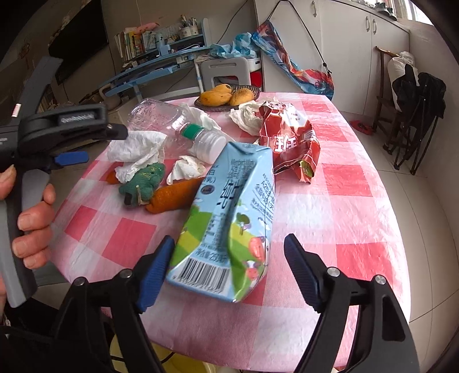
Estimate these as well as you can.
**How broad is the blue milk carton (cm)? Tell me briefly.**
5.5 centimeters or so.

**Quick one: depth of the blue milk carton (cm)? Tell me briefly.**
About 9.9 centimeters.

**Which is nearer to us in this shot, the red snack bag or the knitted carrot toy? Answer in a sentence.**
I'd say the knitted carrot toy.

